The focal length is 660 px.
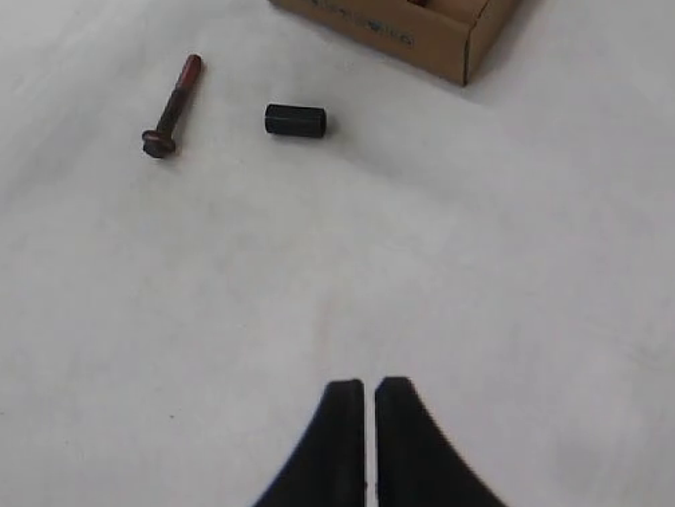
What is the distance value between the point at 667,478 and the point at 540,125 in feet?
0.594

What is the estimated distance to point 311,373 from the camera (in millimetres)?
332

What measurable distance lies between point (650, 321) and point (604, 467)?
0.234 ft

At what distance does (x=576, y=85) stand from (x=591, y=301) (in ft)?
0.394

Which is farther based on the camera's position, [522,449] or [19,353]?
[19,353]

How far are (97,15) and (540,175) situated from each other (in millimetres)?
291

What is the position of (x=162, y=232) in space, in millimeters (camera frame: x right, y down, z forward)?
(-96, -12, 368)

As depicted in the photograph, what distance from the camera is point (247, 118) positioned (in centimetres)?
38.1

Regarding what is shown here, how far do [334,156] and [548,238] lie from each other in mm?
123

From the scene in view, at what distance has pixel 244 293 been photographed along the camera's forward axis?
35.0cm

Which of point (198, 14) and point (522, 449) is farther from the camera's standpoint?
point (198, 14)

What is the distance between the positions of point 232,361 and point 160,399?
40 millimetres

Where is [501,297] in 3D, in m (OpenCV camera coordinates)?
(0.082, 0.022, 0.328)

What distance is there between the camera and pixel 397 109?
0.368 meters

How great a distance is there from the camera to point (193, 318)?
351mm

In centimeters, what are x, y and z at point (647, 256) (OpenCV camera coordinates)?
(15.2, 0.2, 32.1)

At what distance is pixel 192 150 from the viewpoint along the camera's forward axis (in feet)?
1.250

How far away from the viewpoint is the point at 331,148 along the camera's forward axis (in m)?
0.367

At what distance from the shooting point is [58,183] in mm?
389

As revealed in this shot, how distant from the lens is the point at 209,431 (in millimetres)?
332

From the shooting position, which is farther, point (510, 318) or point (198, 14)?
point (198, 14)
